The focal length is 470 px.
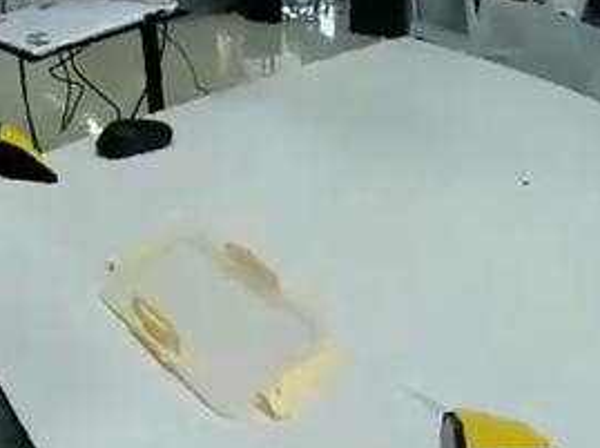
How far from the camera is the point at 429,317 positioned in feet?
1.231

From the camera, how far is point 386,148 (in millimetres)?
618

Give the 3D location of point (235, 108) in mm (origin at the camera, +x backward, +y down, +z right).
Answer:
(-703, -178, -96)

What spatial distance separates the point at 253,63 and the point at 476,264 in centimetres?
316.8

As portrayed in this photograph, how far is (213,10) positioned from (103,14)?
4.705 m

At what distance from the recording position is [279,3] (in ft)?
14.918

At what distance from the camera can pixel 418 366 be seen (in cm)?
33.4

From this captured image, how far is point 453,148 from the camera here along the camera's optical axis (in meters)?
0.634

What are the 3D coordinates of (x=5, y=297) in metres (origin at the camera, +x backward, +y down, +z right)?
(-0.340, 0.069, -0.245)

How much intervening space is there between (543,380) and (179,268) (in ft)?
1.056

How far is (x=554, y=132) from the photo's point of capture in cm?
72.7

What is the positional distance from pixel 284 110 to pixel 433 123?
0.235 metres

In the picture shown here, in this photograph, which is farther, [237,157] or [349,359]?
[237,157]

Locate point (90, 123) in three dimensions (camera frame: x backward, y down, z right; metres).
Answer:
(-2.262, -0.530, -1.096)

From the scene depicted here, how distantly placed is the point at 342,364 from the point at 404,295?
9.5 centimetres

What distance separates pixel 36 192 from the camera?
1.557 feet

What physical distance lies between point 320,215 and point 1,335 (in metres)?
0.320

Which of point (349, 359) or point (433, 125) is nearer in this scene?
point (349, 359)

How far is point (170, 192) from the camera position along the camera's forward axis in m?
0.496

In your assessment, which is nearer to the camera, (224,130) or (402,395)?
(402,395)

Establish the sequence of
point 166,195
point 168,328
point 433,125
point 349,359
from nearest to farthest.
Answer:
point 168,328 → point 349,359 → point 166,195 → point 433,125

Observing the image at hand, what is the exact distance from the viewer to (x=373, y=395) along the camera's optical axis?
0.311 metres

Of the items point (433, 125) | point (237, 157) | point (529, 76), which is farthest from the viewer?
point (529, 76)
